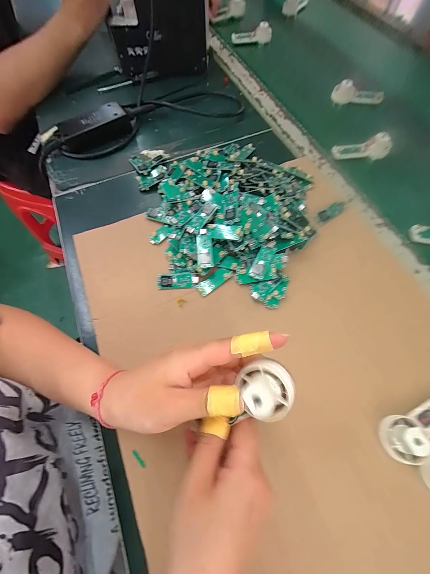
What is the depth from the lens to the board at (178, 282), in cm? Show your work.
Edge pixels: (157, 281), (199, 280)
Physical size across the view ≈ 5.4 cm
Apparent size = √((199 - 157)² + (281 - 280)²) = 42 px
Focal length ≈ 240 px
Depth = focal length × physical size / apparent size = 240 × 5.4 / 42 = 30.9 cm
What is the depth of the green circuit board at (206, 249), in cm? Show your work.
Edge pixels: (203, 234), (206, 268)
Physical size across the view ≈ 4.4 cm
Apparent size = √((206 - 203)² + (268 - 234)²) = 34 px
Depth = focal length × physical size / apparent size = 240 × 4.4 / 34 = 31.1 cm
